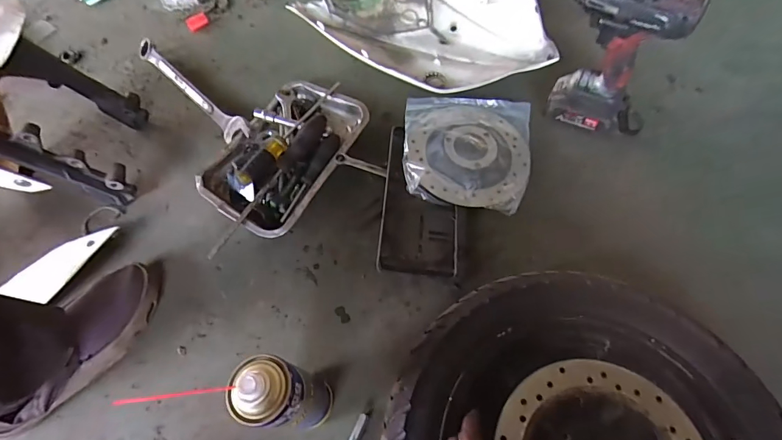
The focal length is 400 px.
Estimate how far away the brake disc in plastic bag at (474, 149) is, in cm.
69.9
